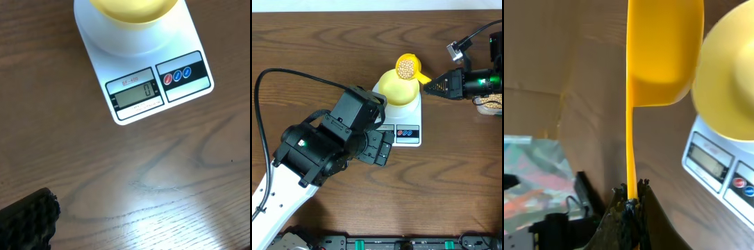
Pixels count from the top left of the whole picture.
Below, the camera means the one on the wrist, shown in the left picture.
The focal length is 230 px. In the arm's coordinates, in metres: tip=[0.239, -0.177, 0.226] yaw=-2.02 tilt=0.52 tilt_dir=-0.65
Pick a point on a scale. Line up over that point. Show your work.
Scale: pixel (142, 48)
Where the gripper would land: (138, 157)
Error right in the picture ≈ 0.002 m
Error up in the picture ≈ 0.144 m
Picture right, in the arm's axes = (cos(yaw), sin(yaw)) = (cos(-2.02), sin(-2.02)) = (-0.434, -0.901)
Picture up, in the arm's axes = (-sin(yaw), cos(yaw)) = (0.901, -0.434)
Move = error right × picture right + error up × picture up = 0.002 × (-0.434, -0.901) + 0.144 × (0.901, -0.434) = (0.129, -0.064) m
New position = tip + move = (0.239, -0.177) + (0.129, -0.064) = (0.368, -0.241) m
Distance to move = √(0.129² + (-0.064)²) = 0.144 m
Already lined up (within 0.02 m)? 0.144 ≥ 0.02, so no
